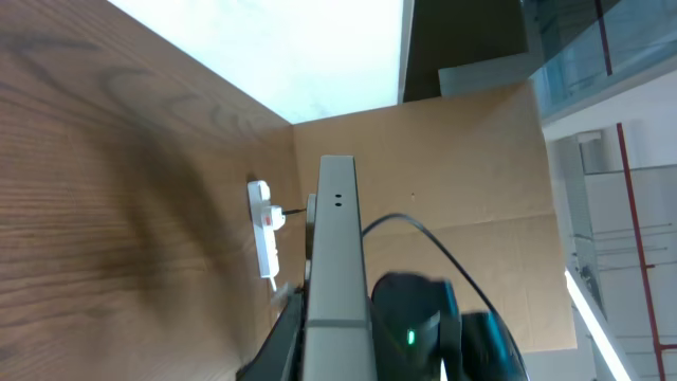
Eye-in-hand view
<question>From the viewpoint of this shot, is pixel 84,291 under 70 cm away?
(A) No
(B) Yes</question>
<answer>(B)</answer>
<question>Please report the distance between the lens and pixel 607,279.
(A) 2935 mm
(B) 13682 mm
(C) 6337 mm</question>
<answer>(A)</answer>
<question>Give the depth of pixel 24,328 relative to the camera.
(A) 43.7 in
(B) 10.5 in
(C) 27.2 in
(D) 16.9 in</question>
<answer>(B)</answer>
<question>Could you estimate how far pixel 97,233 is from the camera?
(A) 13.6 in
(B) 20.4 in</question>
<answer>(A)</answer>
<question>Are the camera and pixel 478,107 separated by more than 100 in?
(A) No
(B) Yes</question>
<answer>(A)</answer>
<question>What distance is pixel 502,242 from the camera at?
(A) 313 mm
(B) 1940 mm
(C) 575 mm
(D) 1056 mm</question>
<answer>(D)</answer>
